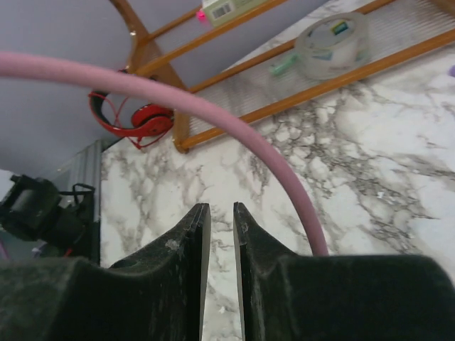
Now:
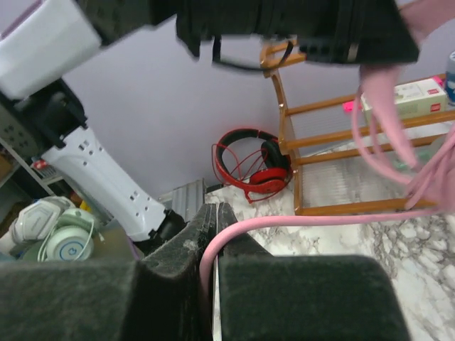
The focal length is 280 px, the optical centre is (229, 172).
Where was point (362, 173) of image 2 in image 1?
[245, 88]
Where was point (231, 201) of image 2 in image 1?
[125, 153]
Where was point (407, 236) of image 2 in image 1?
[281, 140]
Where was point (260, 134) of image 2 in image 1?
hidden
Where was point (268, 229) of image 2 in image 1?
[158, 171]
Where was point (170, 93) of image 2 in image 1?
[14, 44]
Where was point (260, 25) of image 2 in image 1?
moved
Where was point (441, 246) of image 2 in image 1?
[309, 141]
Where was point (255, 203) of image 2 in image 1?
[146, 148]
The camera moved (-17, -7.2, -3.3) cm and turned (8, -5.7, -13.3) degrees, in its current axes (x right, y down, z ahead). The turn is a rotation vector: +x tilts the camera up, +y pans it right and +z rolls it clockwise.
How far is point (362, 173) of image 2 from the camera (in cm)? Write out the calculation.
In image 1: (245, 88)
Lens distortion: small
With the camera's turn undone = (245, 88) rotated by (-8, 5.7, 13.3) degrees = (286, 137)
Parallax in x = 286 - 362 = -76 px
Pixels from centre = 286 - 229 = 57 px
Depth = (focal length * move right - pixels from centre * move ahead) / parallax = (280 * (-17) - 57 * (-3.3)) / (-76) = (-4760 - (-188.1)) / (-76) = -4571.9 / (-76) = 60.2 cm
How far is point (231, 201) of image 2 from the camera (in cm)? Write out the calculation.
In image 1: (125, 153)
Lens distortion: small
With the camera's turn undone = (125, 153) rotated by (-8, 5.7, 13.3) degrees = (158, 172)
Parallax in x = 158 - 231 = -73 px
Pixels from centre = 158 - 229 = -71 px
Depth = (focal length * move right - pixels from centre * move ahead) / parallax = (280 * (-17) - (-71) * (-3.3)) / (-73) = (-4760 - 234.3) / (-73) = -4994.3 / (-73) = 68.4 cm
